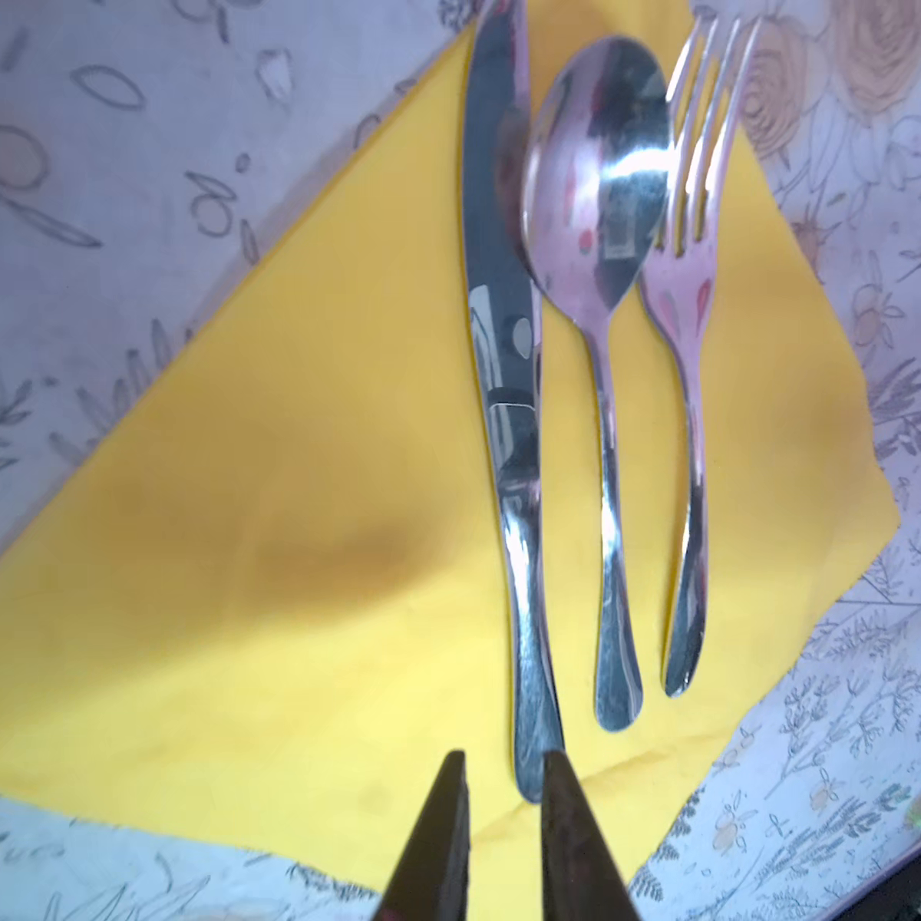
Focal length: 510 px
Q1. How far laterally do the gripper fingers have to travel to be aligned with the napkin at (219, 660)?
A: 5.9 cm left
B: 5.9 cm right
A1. A

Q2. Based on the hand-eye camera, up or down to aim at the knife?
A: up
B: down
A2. A

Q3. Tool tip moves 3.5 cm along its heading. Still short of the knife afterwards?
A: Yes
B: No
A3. A

